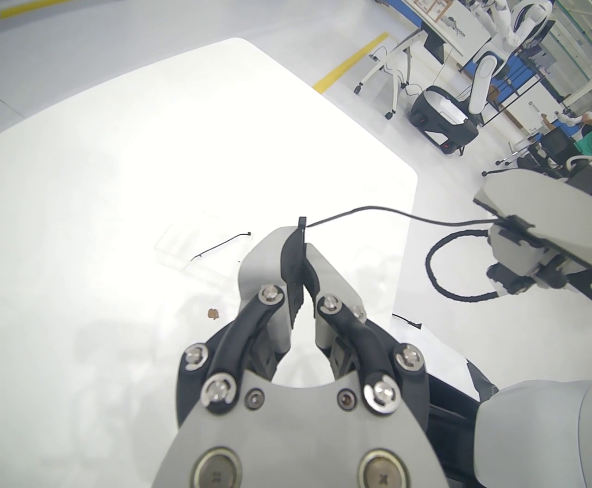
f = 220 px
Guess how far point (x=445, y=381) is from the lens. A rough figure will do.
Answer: 0.66 m
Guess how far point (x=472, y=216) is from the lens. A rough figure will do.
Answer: 2.01 m
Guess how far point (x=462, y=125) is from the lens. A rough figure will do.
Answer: 2.02 m
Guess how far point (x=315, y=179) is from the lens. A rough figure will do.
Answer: 0.42 m
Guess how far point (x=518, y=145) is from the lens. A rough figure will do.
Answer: 3.56 m
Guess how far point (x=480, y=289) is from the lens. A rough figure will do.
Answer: 1.62 m
